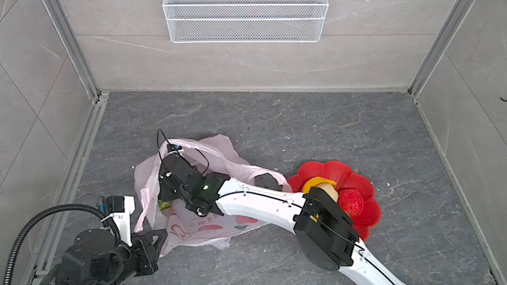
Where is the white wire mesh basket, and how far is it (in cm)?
(290, 14), 90.6 cm
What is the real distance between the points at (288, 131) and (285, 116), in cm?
6.5
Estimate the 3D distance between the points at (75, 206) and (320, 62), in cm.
91.0
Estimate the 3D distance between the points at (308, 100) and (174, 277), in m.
0.73
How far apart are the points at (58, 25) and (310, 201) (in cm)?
90.2
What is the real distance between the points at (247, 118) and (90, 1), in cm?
60.5
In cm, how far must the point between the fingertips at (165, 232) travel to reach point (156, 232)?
3.3
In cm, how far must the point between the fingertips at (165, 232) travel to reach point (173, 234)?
7.1
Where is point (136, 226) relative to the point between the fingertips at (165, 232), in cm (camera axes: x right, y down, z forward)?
-4.3, -2.7, -5.1
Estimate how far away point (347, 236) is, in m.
0.60
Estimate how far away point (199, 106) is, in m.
1.19
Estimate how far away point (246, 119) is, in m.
1.15
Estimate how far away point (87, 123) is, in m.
1.20
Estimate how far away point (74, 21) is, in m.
1.05
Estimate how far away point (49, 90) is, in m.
1.00
